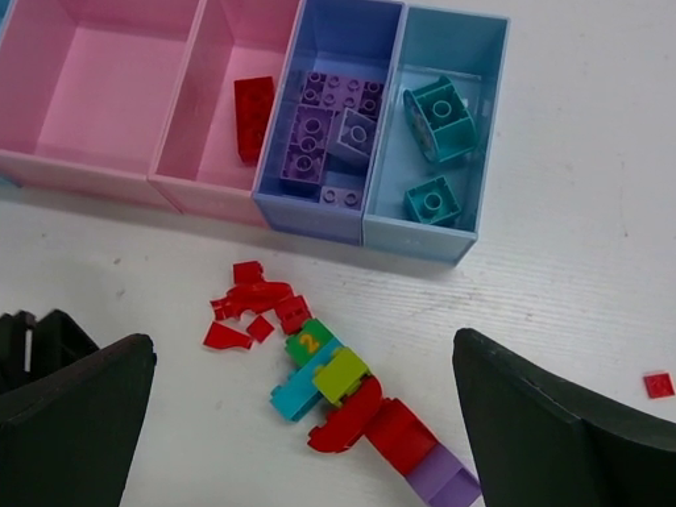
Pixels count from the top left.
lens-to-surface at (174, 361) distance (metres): 0.393
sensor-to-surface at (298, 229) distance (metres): 0.398
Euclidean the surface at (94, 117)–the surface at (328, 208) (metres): 0.247
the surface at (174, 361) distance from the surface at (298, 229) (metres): 0.139
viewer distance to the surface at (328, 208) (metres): 0.339
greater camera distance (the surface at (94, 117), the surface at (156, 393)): surface at (94, 117)
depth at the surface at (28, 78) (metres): 0.421
